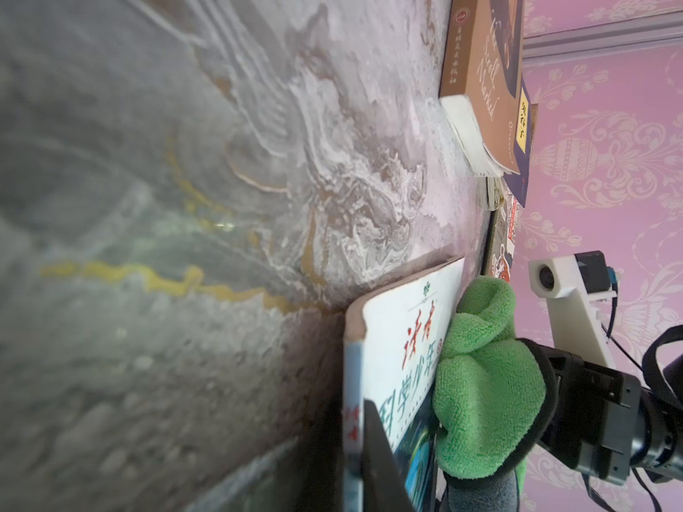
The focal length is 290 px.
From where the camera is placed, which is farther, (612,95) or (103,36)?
(612,95)

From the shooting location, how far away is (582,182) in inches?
21.60

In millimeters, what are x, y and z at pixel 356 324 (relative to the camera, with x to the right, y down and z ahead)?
(4, 18, 80)

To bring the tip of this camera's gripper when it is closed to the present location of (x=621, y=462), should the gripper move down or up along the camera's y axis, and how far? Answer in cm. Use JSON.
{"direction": "down", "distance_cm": 7.4}

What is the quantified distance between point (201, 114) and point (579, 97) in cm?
75.1

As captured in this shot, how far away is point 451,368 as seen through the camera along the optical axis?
0.20 m

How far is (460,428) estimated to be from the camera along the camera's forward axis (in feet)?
0.62

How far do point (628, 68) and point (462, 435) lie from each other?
703mm

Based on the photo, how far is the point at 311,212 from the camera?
0.07m

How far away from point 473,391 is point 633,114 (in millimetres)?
639

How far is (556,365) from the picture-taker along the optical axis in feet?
0.69

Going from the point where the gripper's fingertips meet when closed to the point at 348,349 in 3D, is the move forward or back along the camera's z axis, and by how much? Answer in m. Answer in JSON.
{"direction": "back", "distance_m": 0.021}

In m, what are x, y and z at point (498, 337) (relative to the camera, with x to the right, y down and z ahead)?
(0.122, 0.059, 0.218)

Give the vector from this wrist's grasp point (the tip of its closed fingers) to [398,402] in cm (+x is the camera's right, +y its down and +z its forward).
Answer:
(2.2, 1.4, 3.7)

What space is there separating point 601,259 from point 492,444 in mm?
169

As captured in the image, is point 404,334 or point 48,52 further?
point 404,334

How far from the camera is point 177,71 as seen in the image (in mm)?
44

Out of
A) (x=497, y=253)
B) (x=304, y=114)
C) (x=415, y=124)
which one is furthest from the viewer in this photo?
(x=497, y=253)

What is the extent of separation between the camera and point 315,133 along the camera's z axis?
0.07 metres

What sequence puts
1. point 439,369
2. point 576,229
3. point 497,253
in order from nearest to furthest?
point 439,369 → point 497,253 → point 576,229

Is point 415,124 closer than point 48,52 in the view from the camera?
No

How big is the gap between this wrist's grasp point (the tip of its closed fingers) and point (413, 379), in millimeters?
66

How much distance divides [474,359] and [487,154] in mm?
142

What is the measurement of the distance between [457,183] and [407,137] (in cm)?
10.9

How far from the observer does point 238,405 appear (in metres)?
0.06

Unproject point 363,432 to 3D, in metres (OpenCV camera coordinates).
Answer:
(0.006, 0.044, 0.077)

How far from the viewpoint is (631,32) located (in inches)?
18.79
